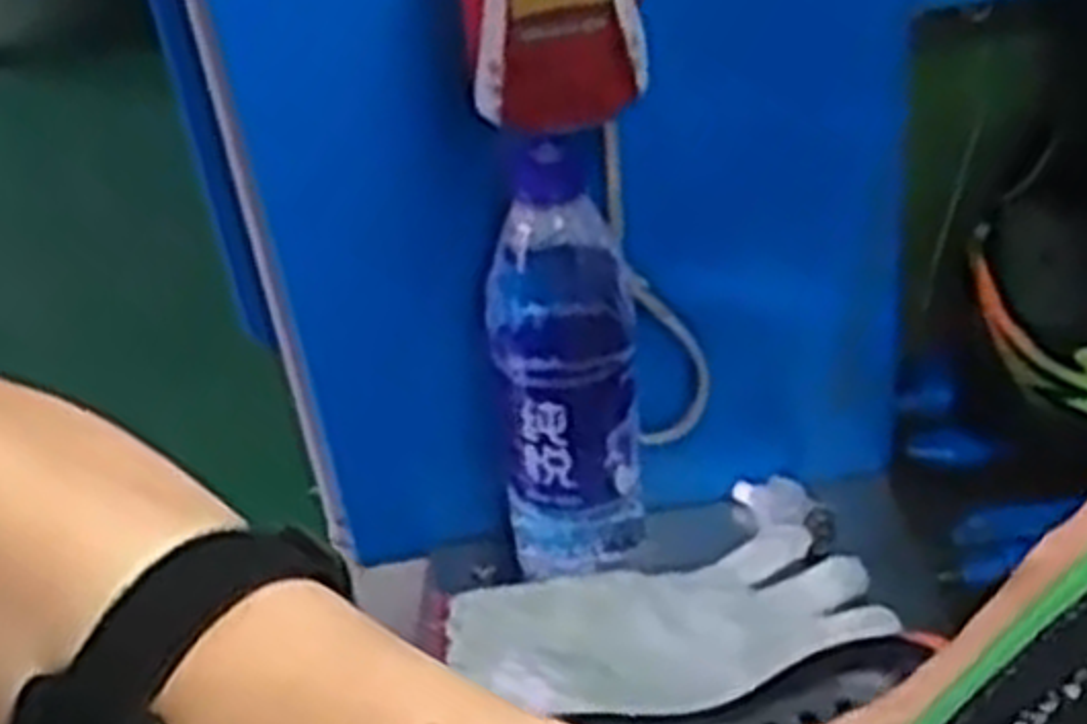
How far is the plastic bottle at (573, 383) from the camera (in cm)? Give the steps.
Opposite edges: (541, 137), (590, 573)
Physical size ≈ 19.6 cm
Apparent size = √((590 − 541)² + (573 − 137)²) = 439 px
Focal length ≈ 1620 px
Depth = focal length × physical size / apparent size = 1620 × 19.6 / 439 = 72.3 cm
